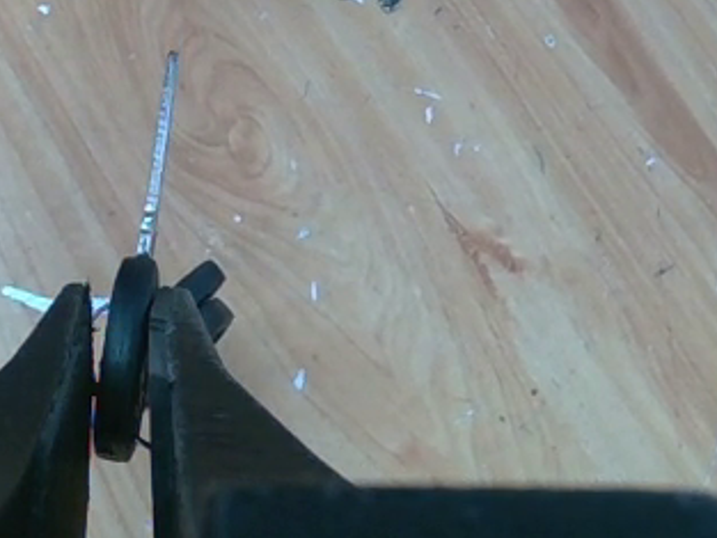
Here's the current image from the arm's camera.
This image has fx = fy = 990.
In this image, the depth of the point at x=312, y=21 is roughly 24.9 cm.
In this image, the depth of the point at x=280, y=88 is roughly 24.4 cm.
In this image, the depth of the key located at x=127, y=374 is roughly 10.6 cm.
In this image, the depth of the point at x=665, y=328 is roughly 26.2 cm.
